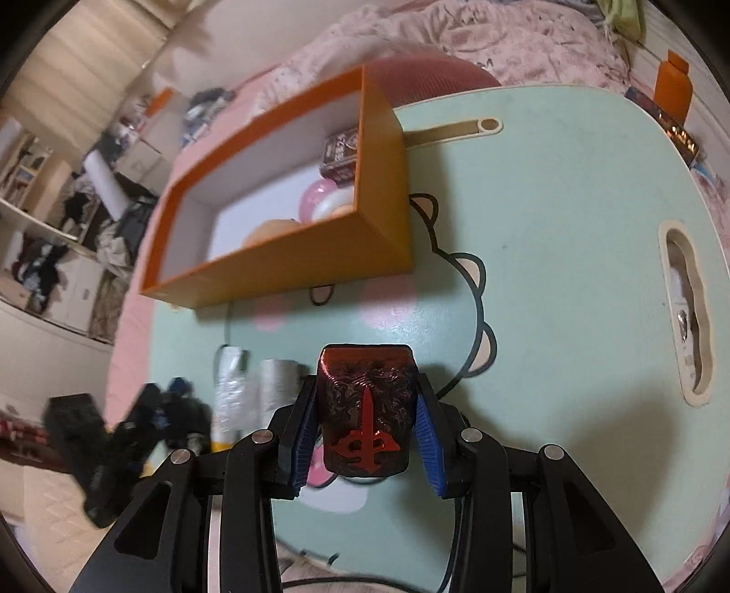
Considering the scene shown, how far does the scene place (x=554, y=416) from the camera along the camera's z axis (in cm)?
10.5

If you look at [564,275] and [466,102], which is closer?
[564,275]

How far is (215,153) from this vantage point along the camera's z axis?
203mm

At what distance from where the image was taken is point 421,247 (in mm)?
160

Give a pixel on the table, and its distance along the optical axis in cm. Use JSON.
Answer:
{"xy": [570, 274], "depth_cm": 11.4}

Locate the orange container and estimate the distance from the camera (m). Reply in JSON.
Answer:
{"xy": [292, 269], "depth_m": 0.164}

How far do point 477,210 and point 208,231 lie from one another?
0.29 metres

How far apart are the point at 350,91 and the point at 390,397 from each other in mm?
198

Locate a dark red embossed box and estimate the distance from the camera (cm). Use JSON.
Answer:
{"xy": [367, 411], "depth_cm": 10.3}

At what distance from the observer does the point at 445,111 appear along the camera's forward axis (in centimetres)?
17.2

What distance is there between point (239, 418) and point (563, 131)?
11.78 inches

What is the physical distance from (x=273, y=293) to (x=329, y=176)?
10.0 cm

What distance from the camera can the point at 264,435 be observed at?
78mm

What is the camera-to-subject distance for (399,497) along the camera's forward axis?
13.2 cm

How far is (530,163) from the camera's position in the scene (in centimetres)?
13.4

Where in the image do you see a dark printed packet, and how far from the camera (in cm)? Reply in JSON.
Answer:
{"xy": [342, 153], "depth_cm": 18.3}

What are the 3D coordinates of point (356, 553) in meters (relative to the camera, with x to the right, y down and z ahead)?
(-0.006, 0.150, 0.133)

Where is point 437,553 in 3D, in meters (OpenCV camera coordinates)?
(0.040, 0.131, 0.111)

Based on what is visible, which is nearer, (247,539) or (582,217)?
(247,539)

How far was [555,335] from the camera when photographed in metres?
0.11

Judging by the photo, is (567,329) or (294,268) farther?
(294,268)
